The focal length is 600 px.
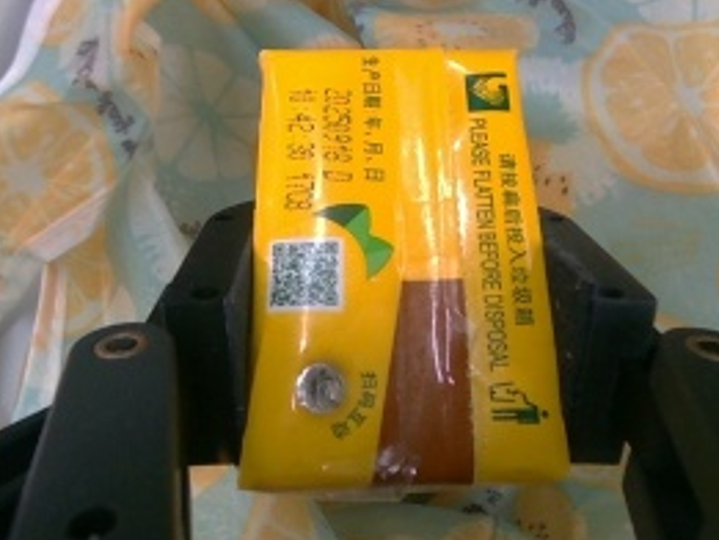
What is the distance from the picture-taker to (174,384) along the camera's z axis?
2.70 inches

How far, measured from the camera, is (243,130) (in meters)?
0.174

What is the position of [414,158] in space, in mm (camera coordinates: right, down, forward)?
(9, -18, 98)

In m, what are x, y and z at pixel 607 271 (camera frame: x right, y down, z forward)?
(0.035, 0.000, 0.085)

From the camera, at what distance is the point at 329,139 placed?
0.099 meters

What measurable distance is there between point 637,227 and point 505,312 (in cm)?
6.7

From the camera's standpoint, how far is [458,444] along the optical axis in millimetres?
82

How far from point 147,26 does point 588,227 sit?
0.113 metres

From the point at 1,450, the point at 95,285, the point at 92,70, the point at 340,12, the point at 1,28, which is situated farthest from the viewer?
the point at 1,28

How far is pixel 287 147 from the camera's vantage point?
0.322 feet

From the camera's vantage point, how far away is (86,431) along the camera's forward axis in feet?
0.200

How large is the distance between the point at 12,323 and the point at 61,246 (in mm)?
59

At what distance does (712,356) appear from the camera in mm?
74

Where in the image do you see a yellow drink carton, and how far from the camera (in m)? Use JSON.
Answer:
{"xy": [395, 265], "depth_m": 0.090}

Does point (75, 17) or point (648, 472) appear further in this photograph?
point (75, 17)

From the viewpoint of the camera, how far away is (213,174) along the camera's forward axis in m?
0.179

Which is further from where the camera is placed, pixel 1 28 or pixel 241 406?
pixel 1 28

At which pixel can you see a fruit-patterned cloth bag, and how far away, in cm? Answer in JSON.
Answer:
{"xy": [106, 152], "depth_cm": 12.9}

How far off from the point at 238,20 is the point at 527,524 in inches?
5.91
